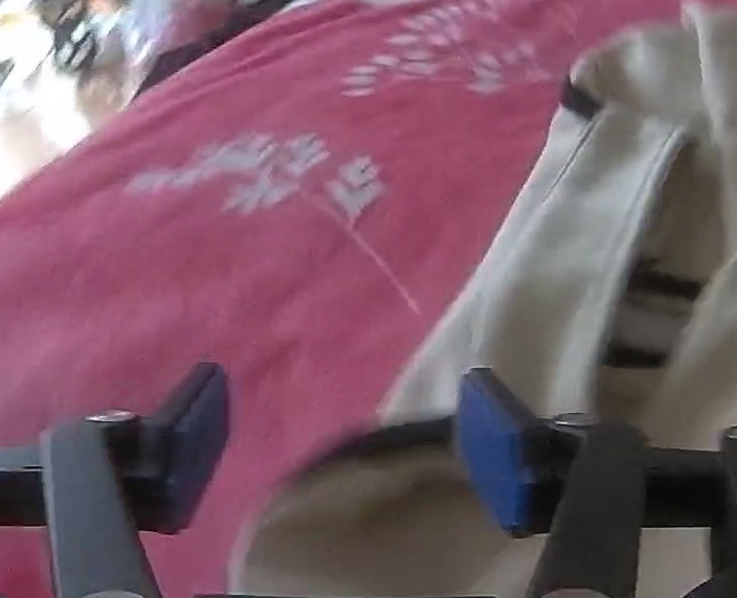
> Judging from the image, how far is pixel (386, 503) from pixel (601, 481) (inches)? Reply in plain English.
The distance separating pixel (386, 503) and pixel (601, 481) is roughly 7.6 inches.
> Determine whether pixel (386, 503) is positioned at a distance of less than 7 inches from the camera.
no
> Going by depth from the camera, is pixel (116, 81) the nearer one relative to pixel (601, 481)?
no
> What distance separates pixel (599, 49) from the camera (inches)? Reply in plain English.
Pixel (599, 49) appears at a camera distance of 17.3 inches.
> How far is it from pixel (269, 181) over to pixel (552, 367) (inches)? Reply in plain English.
The Euclidean distance from pixel (269, 181) to pixel (552, 367) measures 8.9 inches.
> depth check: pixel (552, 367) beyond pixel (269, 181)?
no
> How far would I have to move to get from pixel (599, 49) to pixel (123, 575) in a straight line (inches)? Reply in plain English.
The distance separating pixel (599, 49) and pixel (123, 575) is roughly 17.3 inches.
